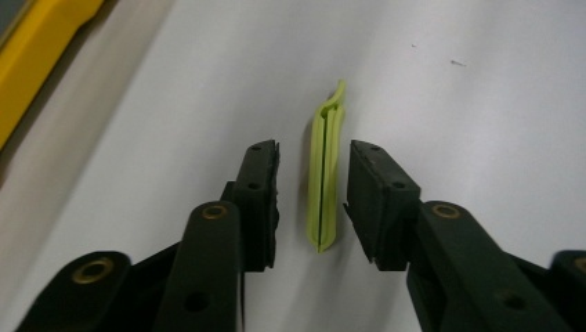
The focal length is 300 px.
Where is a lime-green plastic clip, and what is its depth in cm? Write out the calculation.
Pixel: (331, 114)
Opposite edges: (318, 251), (330, 97)
Apparent span = √((330 - 318)² + (251 - 97)²) = 154 px
Physical span ≈ 5.9 cm
Distance from the camera = focal length · physical span / apparent span = 300 · 5.9 / 154 = 11.5 cm
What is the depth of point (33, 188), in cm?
14.3
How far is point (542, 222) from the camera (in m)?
0.106
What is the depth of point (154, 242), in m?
0.127
